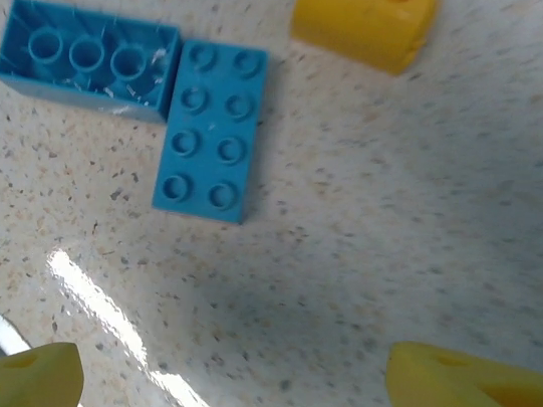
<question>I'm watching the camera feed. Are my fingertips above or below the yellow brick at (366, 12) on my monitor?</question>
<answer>The fingertips appear below the yellow brick at (366, 12) in the picture.</answer>
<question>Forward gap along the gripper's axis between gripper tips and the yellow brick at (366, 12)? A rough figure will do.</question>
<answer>I'd say 3 inches.</answer>
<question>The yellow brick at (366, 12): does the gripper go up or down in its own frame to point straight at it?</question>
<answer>Shift up.</answer>
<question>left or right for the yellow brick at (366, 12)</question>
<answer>Right.</answer>
